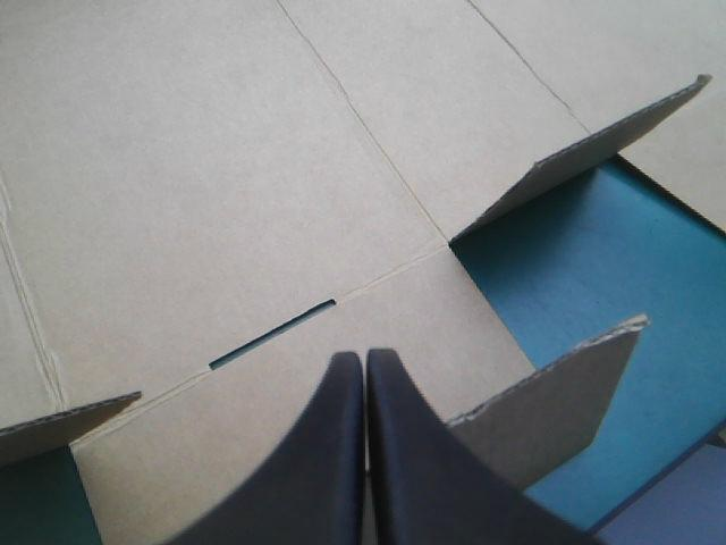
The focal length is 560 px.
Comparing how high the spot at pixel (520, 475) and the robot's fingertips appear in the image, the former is lower.
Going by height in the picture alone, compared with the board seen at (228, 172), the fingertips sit lower.
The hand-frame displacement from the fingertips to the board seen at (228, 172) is 2 in left, 0 in up and 6 in forward.
